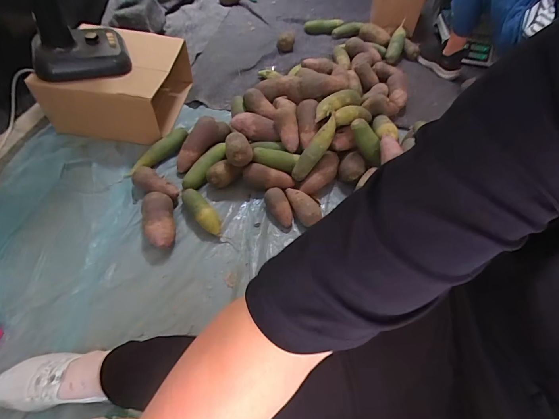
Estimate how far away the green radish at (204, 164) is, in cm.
89.1
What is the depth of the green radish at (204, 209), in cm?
81.0
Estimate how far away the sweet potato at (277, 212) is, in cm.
83.7
